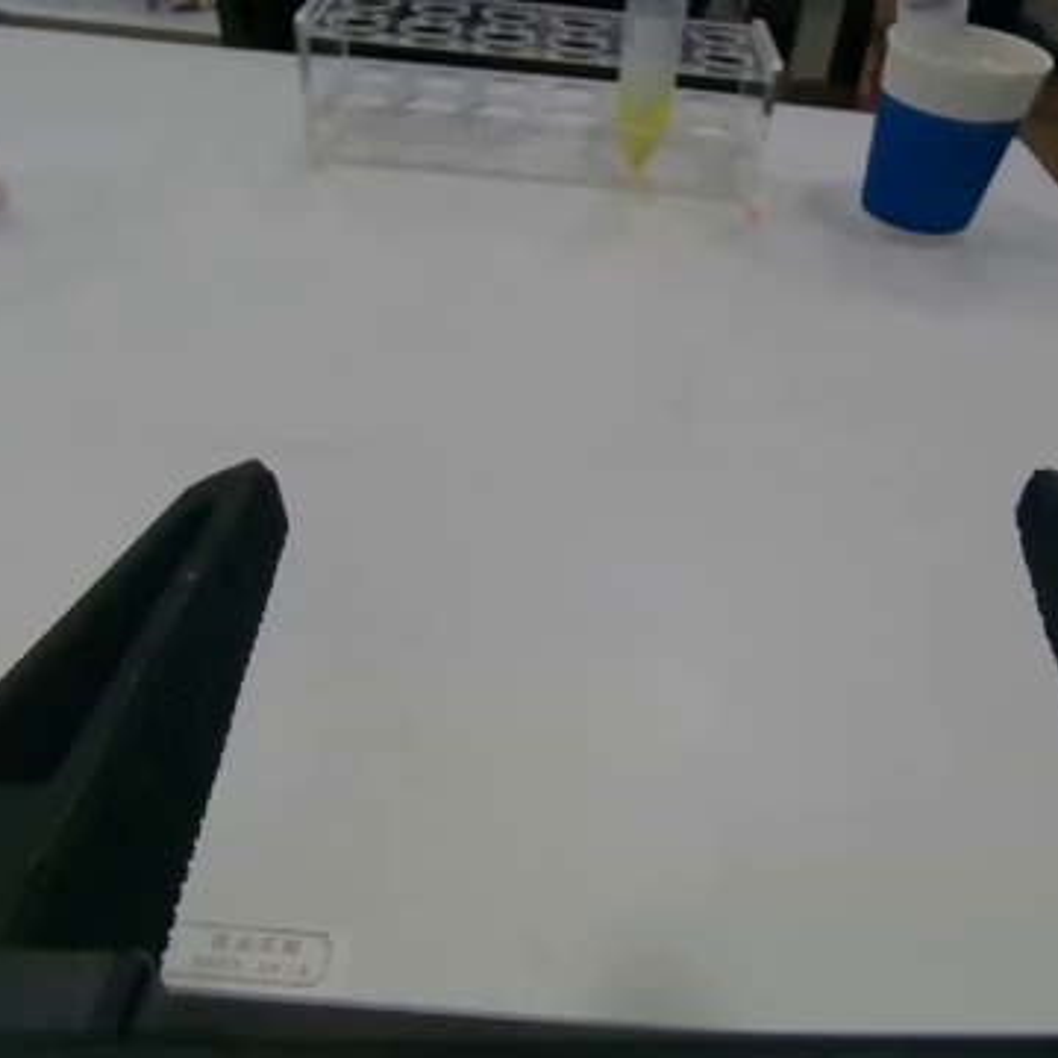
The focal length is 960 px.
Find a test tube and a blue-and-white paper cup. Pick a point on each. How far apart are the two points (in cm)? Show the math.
Test tube: at (642, 77), depth ≈ 48.5 cm
Blue-and-white paper cup: at (962, 77), depth ≈ 43.3 cm
Difference across the image ≈ 14.5 cm
Depth difference = 48.5 - 43.3 = 5.2 cm
Straight-line distance = √(difference across the image² + depth difference²) = √(14.5² + 5.2²) = 15.4 cm
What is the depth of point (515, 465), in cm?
34.0
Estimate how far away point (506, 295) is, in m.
0.43
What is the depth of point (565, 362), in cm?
39.1
